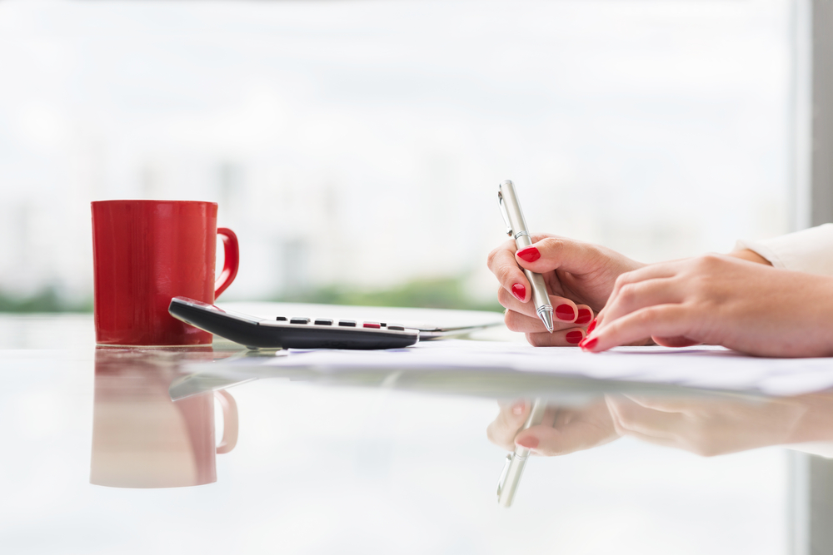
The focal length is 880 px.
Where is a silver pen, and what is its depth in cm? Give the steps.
Location: (522, 242)
Endpoints: (502, 182), (551, 332)
Apparent span = √((551 - 502)² + (332 - 182)²) = 158 px
Actual span ≈ 11.6 cm
Depth = focal length · actual span / apparent span = 880 · 11.6 / 158 = 64.6 cm
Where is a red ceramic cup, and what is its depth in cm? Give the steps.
Location: (155, 267)
Endpoints: (117, 344), (192, 200)
Apparent span = √((192 - 117)² + (344 - 200)²) = 162 px
Actual span ≈ 10.8 cm
Depth = focal length · actual span / apparent span = 880 · 10.8 / 162 = 58.7 cm
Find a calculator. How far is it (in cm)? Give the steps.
Location: (292, 329)
Endpoints: (167, 309), (417, 339)
Apparent span = √((417 - 167)² + (339 - 309)²) = 252 px
Actual span ≈ 15.1 cm
Depth = focal length · actual span / apparent span = 880 · 15.1 / 252 = 52.7 cm
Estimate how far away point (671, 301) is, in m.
0.50
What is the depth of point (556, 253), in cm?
63.8
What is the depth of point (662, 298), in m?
0.50
